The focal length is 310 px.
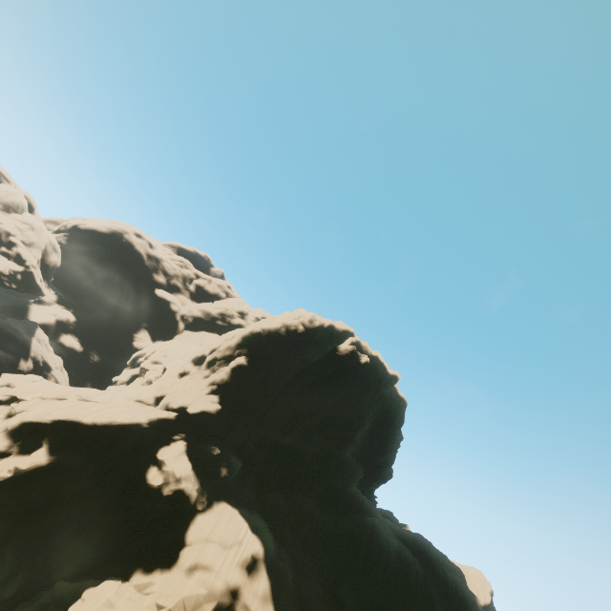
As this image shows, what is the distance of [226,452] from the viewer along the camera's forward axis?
31.3 meters

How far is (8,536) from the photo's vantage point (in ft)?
63.9

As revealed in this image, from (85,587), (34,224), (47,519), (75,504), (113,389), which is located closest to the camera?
(85,587)

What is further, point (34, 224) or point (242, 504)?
point (34, 224)

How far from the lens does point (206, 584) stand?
69.7ft

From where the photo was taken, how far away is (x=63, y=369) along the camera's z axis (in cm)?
6912

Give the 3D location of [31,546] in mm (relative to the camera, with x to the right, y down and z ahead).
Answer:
(-17724, 15621, 19797)

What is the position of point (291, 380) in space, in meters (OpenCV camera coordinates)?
(-1.65, 8.92, 36.34)

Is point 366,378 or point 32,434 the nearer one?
point 32,434

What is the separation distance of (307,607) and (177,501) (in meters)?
15.1

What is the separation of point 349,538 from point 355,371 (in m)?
18.4

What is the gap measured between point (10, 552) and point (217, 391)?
1829 centimetres

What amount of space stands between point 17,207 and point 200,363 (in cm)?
7169

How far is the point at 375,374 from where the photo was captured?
4238 centimetres

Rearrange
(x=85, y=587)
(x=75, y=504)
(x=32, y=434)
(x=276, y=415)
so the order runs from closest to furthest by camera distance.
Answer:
(x=85, y=587), (x=75, y=504), (x=32, y=434), (x=276, y=415)

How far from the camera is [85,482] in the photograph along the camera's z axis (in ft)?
74.7

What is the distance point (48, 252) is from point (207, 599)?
269ft

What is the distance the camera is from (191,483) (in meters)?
26.0

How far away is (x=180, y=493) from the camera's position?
2506 centimetres

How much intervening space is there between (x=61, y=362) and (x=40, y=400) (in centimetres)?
5212

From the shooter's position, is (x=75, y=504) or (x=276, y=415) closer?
(x=75, y=504)

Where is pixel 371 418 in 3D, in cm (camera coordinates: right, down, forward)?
(920, 1568, 4234)

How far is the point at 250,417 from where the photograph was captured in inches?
1407
